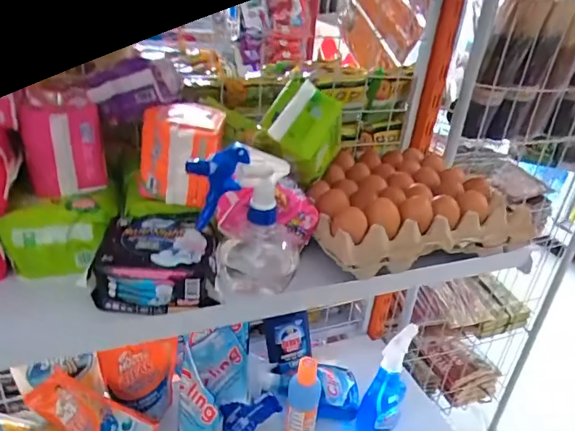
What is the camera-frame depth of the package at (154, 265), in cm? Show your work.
Edges: (89, 271), (213, 272)
True size across the line of sight ~ 13.4 cm
Size in pixels = sqrt((213 - 89)**2 + (272 - 271)**2) = 124 px
Focal length ~ 460 px
Distance = focal length * true size / size in pixels = 460 * 13.4 / 124 = 49.7 cm
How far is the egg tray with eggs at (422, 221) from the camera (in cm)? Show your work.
Edges: (320, 246), (528, 206)
True size across the line of sight ~ 30.3 cm
Size in pixels = sqrt((528 - 320)**2 + (246 - 206)**2) = 212 px
Distance = focal length * true size / size in pixels = 460 * 30.3 / 212 = 65.7 cm
